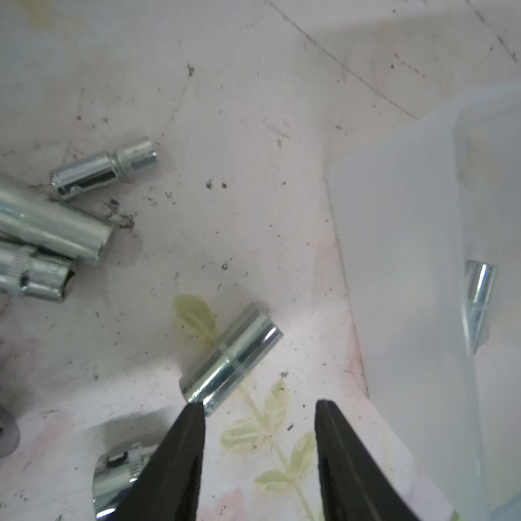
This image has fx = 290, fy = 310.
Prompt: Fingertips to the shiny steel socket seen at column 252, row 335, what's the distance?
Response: 36 mm.

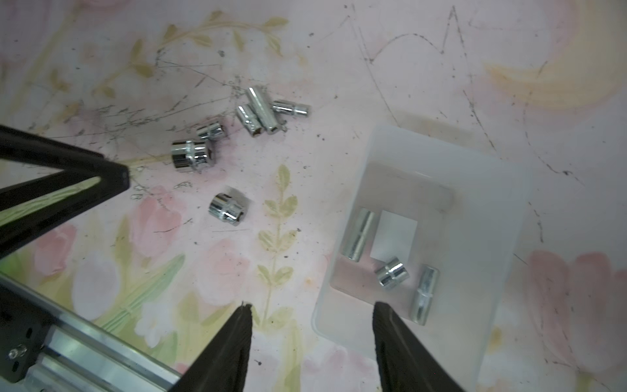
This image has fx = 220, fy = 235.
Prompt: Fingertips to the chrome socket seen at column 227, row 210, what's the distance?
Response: 149 mm.

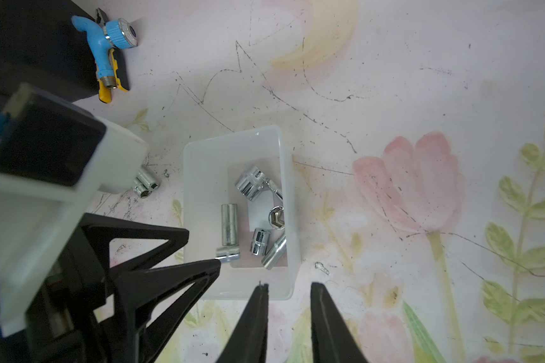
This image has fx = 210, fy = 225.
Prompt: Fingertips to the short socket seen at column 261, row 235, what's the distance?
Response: 155 mm.

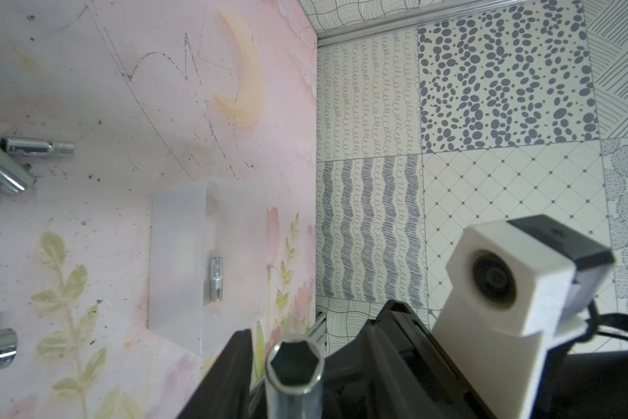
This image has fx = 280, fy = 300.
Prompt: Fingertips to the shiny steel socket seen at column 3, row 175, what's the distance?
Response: 204 mm.

